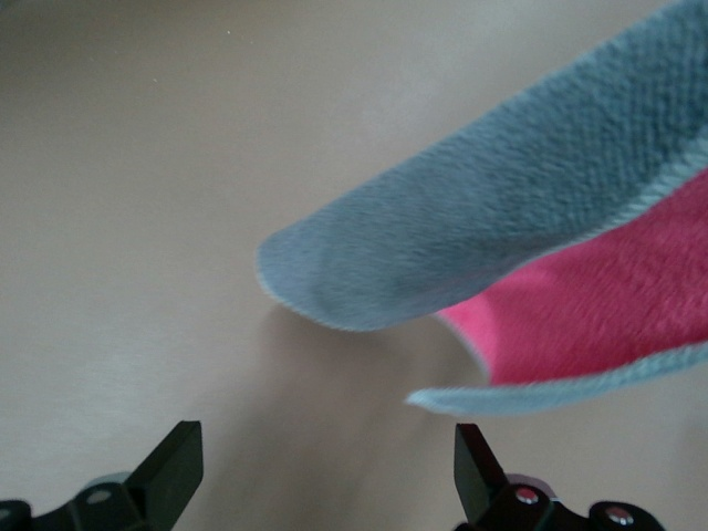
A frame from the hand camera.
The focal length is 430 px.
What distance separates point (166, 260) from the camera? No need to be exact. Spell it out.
Thirteen inches.
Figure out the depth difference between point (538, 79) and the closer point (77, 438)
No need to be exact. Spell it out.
Twelve inches.
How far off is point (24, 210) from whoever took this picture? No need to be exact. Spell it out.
Twelve inches.
